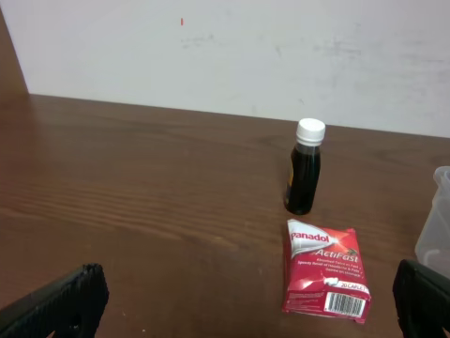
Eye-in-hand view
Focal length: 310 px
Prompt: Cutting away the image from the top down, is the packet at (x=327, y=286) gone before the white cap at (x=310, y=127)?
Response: No

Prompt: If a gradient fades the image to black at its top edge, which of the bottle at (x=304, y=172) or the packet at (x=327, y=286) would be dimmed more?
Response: The bottle

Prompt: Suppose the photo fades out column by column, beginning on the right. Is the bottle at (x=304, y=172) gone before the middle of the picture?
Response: Yes

